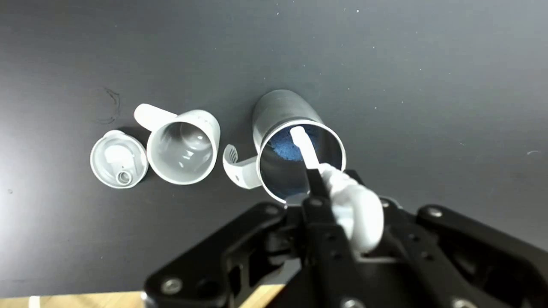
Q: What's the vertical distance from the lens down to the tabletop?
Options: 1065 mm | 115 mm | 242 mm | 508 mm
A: 508 mm
